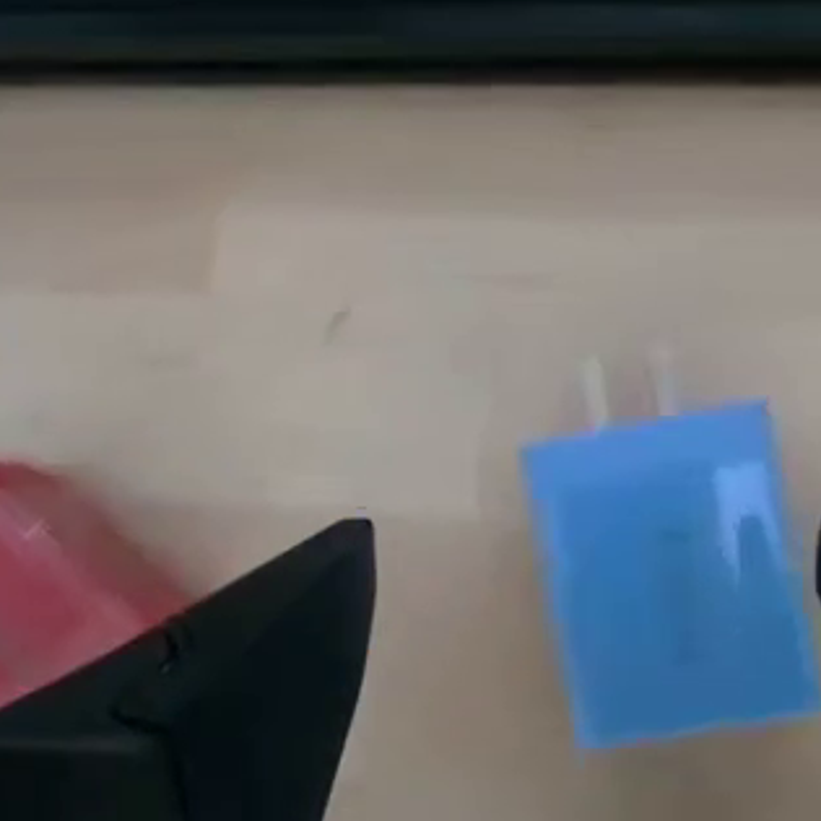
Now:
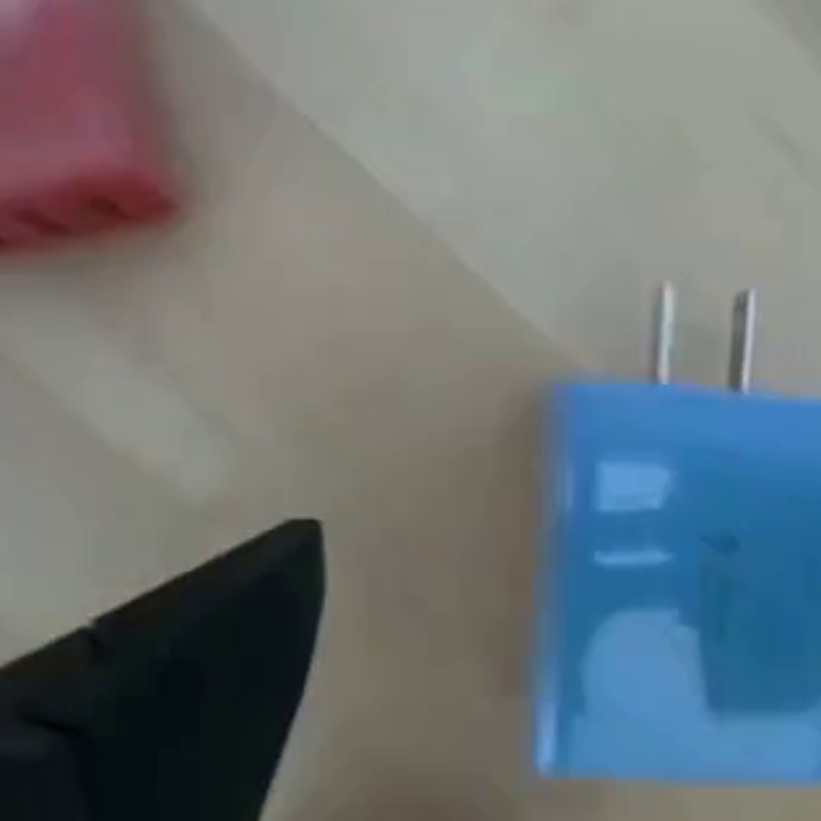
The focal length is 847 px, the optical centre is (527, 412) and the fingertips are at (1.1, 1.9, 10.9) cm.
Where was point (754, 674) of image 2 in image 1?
[724, 632]
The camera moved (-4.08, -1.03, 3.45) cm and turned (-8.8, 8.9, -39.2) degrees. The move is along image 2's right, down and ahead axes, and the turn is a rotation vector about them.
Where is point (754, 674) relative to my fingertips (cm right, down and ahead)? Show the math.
Same point in image 1: (724, 632)
Lens distortion: small
Corrected for the turn = (724, 632) rotated by (8.8, -8.9, 39.2) degrees = (462, 534)
Shift in x = 462 - 754 = -292 px
Pixels from centre = 462 - 527 = -65 px
Depth = (focal length · move right - pixels from centre · move ahead) / shift = (847 · (-4.08) - (-65) · 3.45) / (-292) = (-3455.76 - (-224.25)) / (-292) = -3231.51 / (-292) = 11.1 cm
Right of the camera = (x - centre x) · depth / focal length = (754 - 527) · 11.1 / 847 = 3.0 cm
Down from the camera = (y - centre y) · depth / focal length = (674 - 412) · 11.1 / 847 = 3.4 cm
Offset = (right, down, depth) - fingertips = (3.0, 3.4, 11.1) - (1.1, 1.9, 10.9) = (1.9, 1.5, 0.2) cm
Between the fingers? maybe
